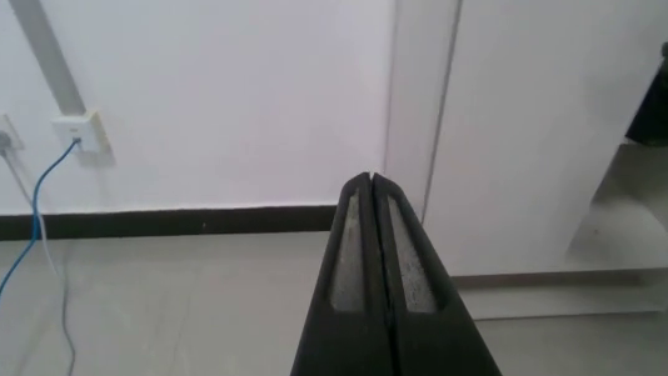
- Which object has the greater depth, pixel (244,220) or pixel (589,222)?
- pixel (244,220)
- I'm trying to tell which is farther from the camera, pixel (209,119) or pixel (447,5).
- pixel (209,119)
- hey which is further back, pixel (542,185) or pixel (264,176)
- pixel (264,176)
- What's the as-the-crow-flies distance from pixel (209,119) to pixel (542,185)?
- about 47.8 cm
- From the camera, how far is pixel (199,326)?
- about 62.6 cm
